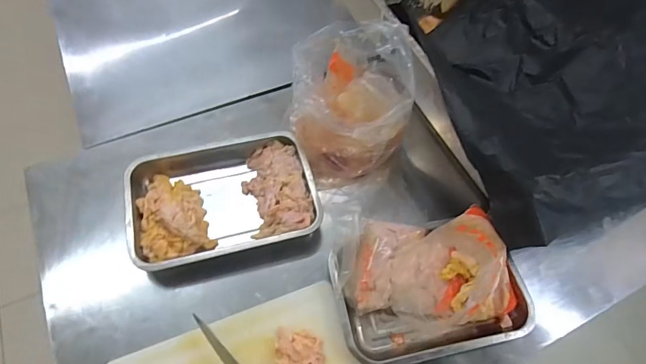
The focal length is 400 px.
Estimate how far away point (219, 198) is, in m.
0.664
